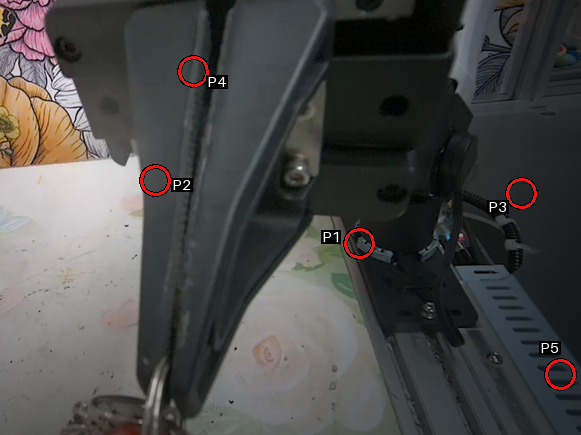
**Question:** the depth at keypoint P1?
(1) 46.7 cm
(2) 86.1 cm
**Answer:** (1) 46.7 cm

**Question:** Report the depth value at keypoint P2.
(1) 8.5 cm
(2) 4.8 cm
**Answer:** (1) 8.5 cm

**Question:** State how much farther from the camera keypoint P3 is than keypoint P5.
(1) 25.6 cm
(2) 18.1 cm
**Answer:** (2) 18.1 cm

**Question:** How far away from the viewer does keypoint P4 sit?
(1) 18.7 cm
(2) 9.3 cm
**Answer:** (2) 9.3 cm

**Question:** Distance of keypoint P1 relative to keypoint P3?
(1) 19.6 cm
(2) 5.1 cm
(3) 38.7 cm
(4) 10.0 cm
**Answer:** (1) 19.6 cm

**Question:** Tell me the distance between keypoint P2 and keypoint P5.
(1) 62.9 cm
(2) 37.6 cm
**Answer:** (2) 37.6 cm

